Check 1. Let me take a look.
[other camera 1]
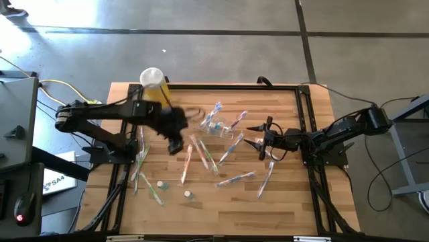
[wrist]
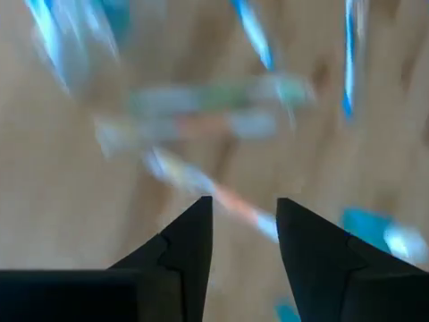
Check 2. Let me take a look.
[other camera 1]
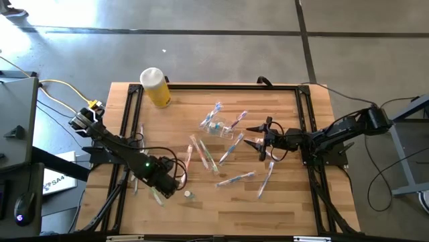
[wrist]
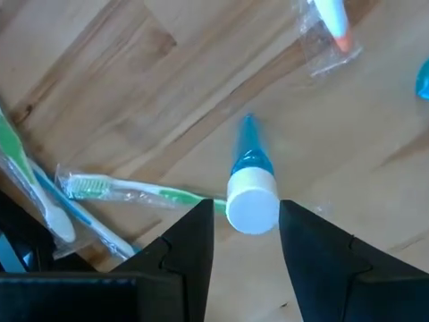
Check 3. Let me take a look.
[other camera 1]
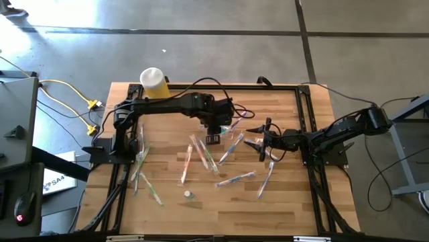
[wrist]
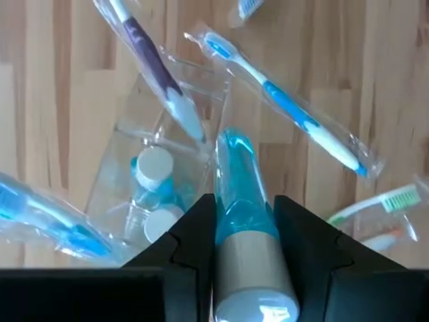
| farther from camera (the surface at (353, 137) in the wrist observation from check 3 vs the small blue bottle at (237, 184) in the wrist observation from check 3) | the surface at (353, 137) in the wrist observation from check 3 |
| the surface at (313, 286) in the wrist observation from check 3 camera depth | 2.6 in |
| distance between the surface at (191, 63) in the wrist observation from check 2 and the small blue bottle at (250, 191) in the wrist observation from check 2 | 4.4 in |
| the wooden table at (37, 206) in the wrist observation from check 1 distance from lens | 10.5 in |
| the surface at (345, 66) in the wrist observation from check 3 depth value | 10.0 in |
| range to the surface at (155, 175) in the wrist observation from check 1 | 11.4 in |
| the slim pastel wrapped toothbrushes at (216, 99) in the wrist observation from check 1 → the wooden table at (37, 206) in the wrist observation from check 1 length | 7.9 in |
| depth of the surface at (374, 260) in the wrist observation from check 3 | 2.4 in |
